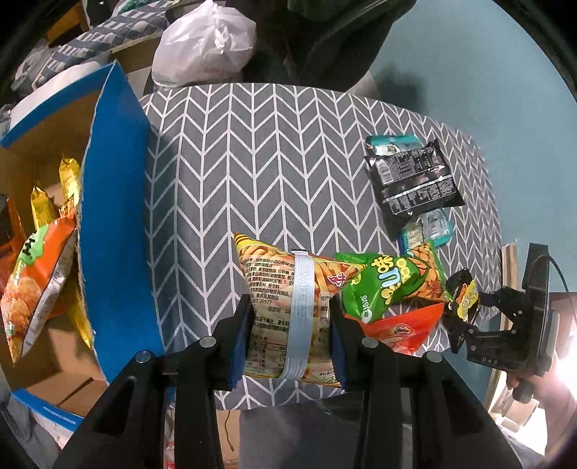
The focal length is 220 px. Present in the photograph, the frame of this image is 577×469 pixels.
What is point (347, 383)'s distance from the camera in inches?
2.51

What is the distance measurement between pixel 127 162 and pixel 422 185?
30.6 centimetres

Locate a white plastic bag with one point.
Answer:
(202, 43)

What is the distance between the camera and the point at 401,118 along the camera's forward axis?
0.911ft

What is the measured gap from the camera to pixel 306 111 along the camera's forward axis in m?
0.244

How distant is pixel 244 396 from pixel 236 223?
191mm

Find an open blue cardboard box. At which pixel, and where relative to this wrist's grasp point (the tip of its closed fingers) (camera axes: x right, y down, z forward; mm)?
(115, 217), offset (-131, -55, 0)

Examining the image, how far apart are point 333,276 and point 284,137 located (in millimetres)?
187

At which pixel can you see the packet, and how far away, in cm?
(463, 294), 21.4 cm

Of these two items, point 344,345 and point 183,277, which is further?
point 183,277

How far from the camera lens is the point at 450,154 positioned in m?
0.296

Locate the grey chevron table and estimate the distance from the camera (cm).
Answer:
(252,162), 22.6 cm

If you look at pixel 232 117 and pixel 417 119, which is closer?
pixel 232 117

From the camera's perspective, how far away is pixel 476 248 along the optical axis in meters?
0.291

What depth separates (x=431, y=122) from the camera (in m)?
0.294

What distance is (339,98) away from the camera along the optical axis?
0.842ft

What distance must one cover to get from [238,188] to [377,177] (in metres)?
0.162

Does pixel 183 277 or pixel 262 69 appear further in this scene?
pixel 262 69

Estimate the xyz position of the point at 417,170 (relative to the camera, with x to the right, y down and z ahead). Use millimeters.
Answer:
(153, -86, 218)

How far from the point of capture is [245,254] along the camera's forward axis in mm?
122

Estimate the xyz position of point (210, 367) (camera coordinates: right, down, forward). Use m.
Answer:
(-0.028, 0.044, 0.067)
